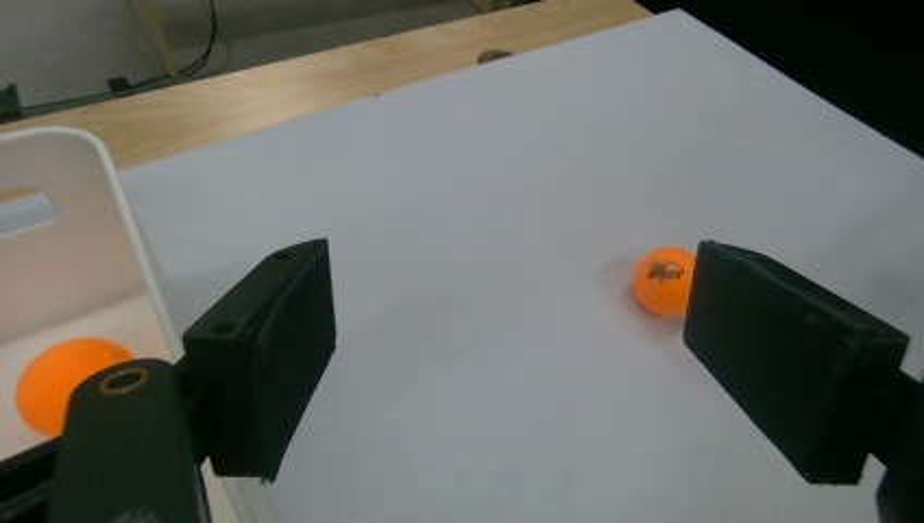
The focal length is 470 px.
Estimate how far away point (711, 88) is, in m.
0.45
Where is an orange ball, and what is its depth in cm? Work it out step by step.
Position in the image: (663, 277)
Edge pixels: (656, 312), (668, 247)
Size in the image = √((668 − 656)² + (312 − 247)²) = 66 px
Actual size ≈ 3.7 cm
Distance from the camera = focal length × actual size ÷ size in the image = 470 × 3.7 ÷ 66 = 26.3 cm
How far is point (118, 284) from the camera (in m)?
0.23
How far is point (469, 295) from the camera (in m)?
0.28
